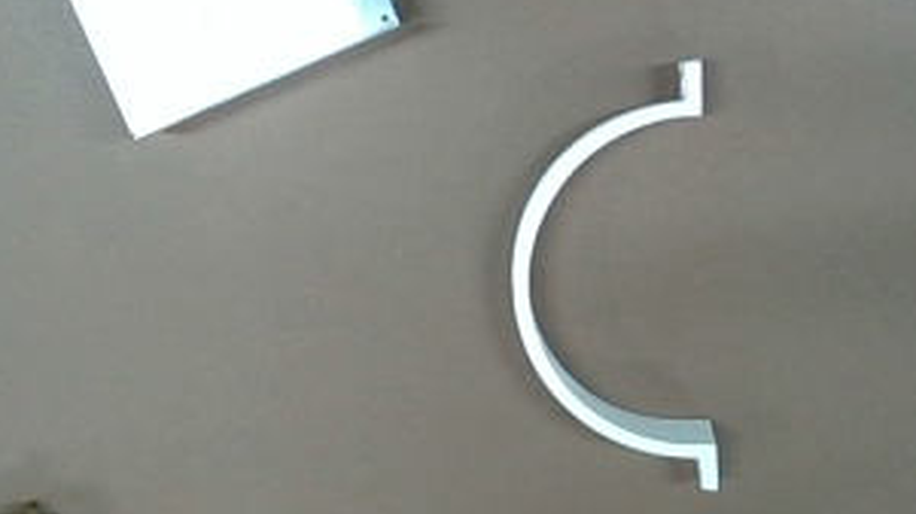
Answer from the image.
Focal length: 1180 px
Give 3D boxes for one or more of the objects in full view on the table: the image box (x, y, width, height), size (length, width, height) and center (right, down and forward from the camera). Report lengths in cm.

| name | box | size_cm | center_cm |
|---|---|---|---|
| white curved plastic bracket | [511, 58, 207, 432] | [19.5, 9.0, 2.5] | [7.2, 0.9, 55.2] |

